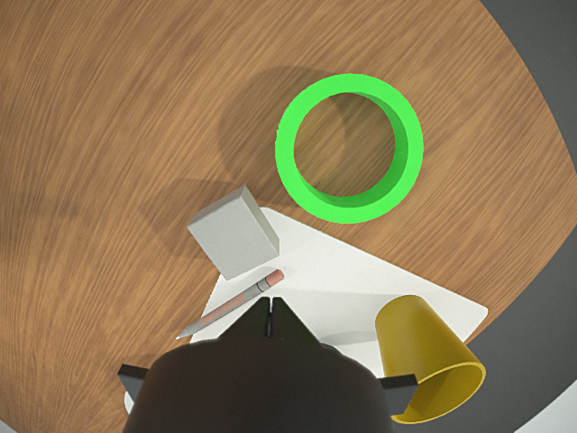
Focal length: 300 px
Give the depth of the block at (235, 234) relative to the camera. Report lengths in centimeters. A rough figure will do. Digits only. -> 19
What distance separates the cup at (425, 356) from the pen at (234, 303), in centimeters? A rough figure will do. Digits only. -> 16
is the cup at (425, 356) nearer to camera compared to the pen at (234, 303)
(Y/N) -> Y.
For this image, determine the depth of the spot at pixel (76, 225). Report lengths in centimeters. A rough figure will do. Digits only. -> 22
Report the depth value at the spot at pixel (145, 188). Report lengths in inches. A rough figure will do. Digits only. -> 8
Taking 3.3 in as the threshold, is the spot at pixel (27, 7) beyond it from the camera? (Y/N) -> Y.
